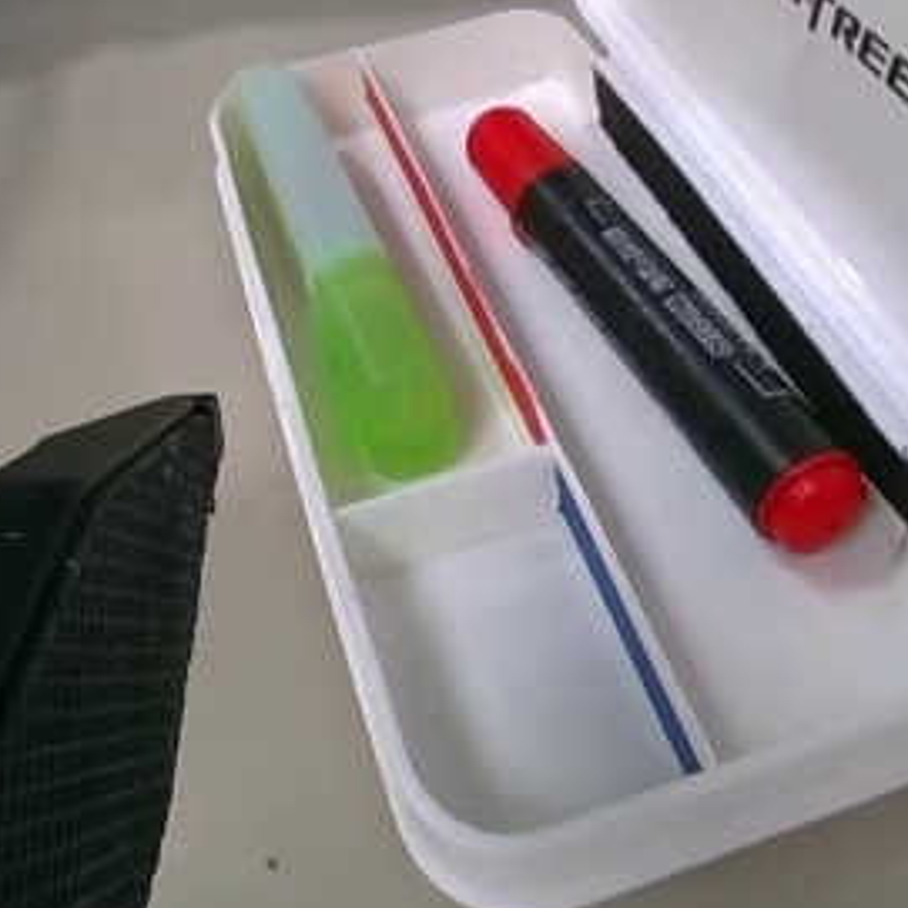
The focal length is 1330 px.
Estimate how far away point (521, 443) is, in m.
0.224
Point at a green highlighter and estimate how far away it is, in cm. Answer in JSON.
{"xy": [386, 376], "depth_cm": 21.6}
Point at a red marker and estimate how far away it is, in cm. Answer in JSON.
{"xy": [735, 410], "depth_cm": 20.6}
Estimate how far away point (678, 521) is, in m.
0.209
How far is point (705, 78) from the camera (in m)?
0.259
